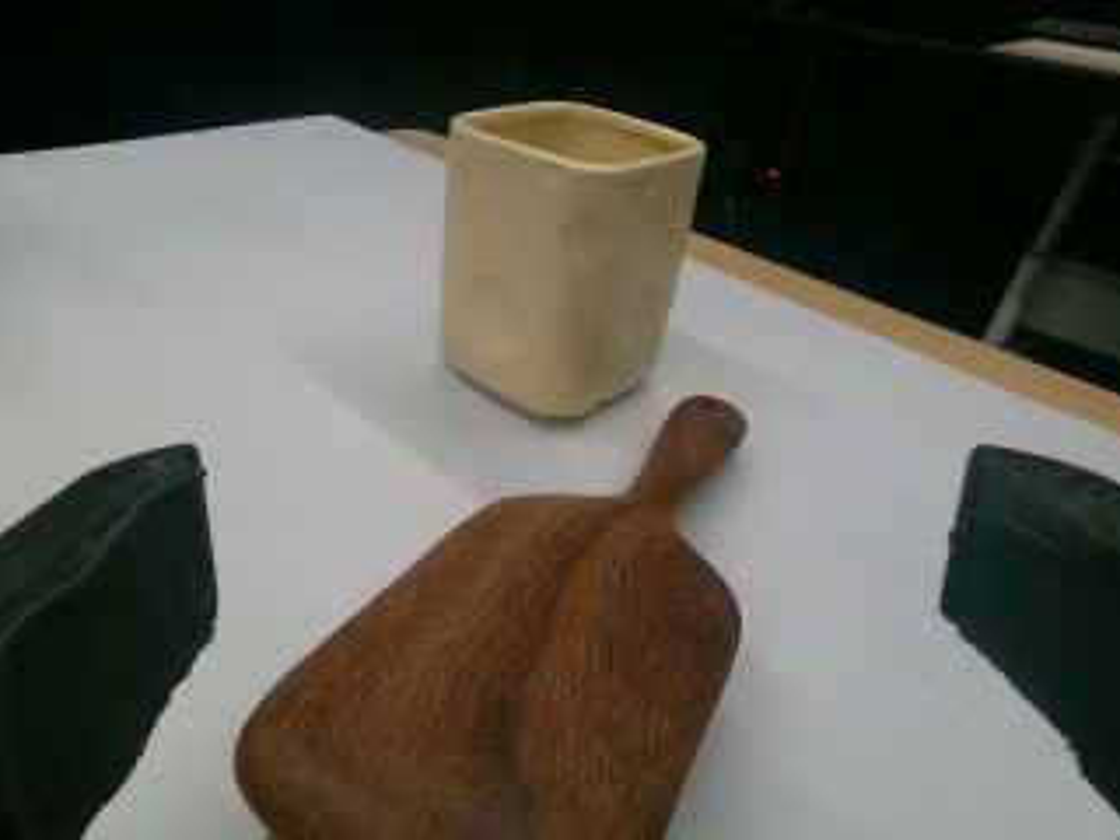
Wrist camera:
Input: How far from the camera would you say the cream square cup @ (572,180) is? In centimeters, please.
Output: roughly 25.7 centimeters
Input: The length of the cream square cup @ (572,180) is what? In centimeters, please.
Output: roughly 13.6 centimeters
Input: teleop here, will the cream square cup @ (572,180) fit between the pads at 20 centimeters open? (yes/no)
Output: yes
